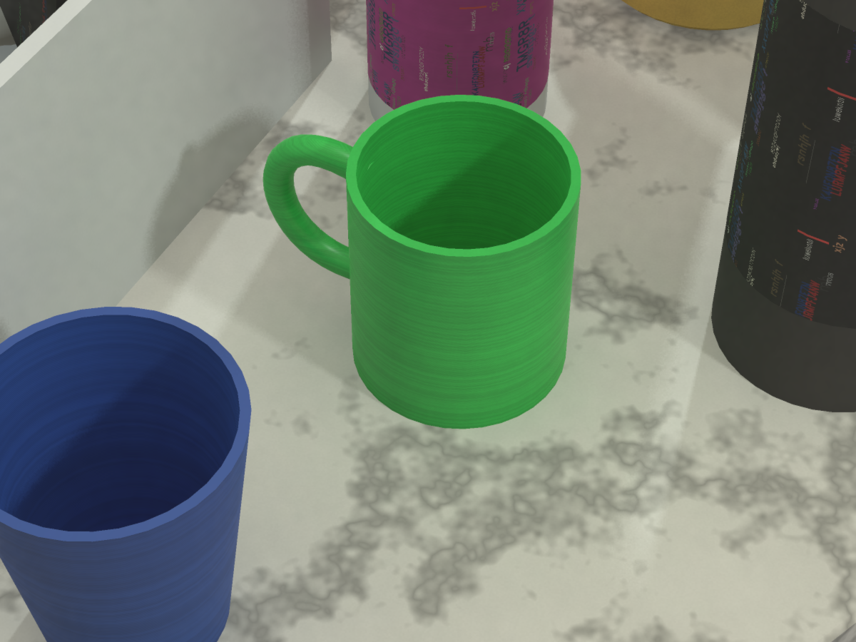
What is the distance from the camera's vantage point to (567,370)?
24.26 inches

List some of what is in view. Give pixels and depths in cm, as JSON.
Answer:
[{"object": "cup", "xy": [118, 461], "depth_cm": 54.9}]

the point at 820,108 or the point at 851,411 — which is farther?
the point at 851,411

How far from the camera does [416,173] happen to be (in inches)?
23.81

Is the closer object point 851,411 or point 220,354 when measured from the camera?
point 220,354

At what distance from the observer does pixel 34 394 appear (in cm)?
52.1

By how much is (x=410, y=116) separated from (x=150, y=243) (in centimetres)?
11.1

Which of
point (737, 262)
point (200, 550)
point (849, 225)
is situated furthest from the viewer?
point (737, 262)

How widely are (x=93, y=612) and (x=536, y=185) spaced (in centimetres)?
19.9

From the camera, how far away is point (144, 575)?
484 millimetres

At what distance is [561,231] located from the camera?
55.5cm

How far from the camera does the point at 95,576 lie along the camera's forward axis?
479mm

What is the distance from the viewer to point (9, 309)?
1.882ft

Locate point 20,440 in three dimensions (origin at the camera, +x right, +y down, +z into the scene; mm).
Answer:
(-113, 33, 523)

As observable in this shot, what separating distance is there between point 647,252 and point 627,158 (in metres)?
0.047

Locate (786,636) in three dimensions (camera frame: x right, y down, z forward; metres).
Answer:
(0.104, 0.091, 0.548)

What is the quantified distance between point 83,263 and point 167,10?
8.5 centimetres

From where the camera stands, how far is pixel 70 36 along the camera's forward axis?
1.803ft
